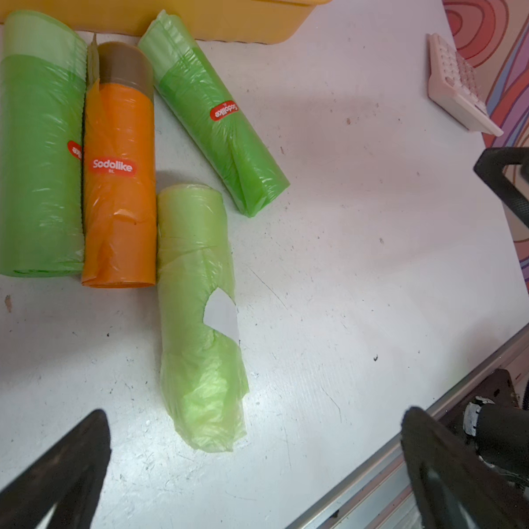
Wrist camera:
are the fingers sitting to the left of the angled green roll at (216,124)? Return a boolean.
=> False
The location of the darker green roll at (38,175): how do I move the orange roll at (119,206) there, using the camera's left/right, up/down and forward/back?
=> Left by 3.9 centimetres / up by 1.4 centimetres / back by 1.3 centimetres
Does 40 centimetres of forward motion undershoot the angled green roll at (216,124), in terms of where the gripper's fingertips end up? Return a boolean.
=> False
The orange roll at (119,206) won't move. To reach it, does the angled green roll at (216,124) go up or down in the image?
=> Down
